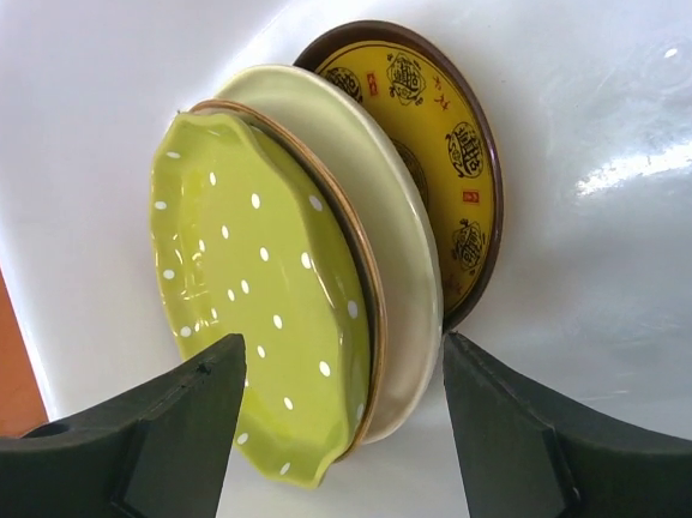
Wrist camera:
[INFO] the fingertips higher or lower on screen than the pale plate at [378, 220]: lower
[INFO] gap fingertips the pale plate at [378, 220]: 2.5 in
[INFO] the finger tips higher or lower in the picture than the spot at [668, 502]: higher
